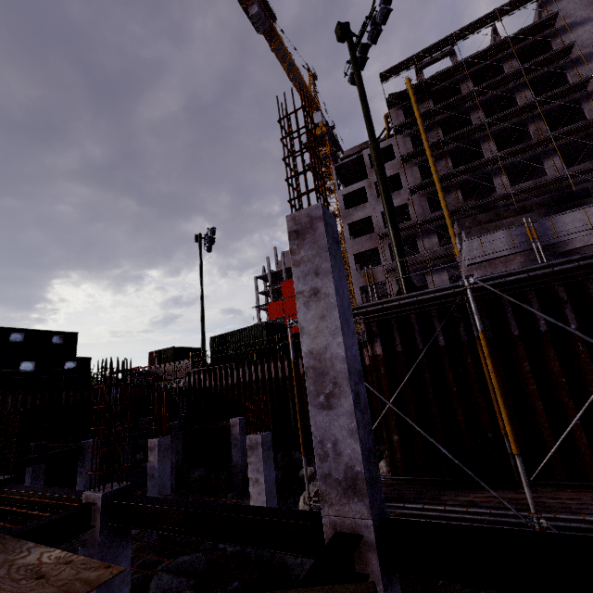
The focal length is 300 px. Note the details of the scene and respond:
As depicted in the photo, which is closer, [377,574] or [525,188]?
[377,574]

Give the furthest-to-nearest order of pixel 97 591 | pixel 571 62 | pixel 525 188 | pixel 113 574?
pixel 571 62, pixel 525 188, pixel 97 591, pixel 113 574

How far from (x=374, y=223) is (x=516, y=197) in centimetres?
1322

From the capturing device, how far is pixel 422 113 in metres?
31.9

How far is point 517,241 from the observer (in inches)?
380

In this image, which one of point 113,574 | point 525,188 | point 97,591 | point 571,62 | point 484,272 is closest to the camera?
point 113,574

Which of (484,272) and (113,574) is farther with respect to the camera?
(484,272)

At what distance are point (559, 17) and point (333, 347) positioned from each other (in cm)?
4521

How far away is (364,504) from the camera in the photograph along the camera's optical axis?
3.30 meters

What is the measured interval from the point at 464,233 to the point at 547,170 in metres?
25.1

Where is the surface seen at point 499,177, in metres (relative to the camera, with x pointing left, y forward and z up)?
(-19.72, 28.75, 11.54)

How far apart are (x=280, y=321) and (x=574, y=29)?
57.7 m

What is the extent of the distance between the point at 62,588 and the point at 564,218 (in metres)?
13.4

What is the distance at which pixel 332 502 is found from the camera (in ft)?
11.4

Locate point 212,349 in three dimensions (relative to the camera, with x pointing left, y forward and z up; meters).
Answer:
(6.10, 21.58, -3.88)

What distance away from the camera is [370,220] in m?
36.4

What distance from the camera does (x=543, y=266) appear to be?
541cm

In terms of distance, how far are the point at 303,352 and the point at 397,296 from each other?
10.4 feet

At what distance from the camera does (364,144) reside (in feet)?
150

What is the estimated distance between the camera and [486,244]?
10062 millimetres

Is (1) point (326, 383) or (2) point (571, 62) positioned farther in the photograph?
(2) point (571, 62)

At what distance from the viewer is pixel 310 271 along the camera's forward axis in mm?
4191

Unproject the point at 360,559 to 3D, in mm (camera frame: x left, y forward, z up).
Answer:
(-698, 3215, -2848)
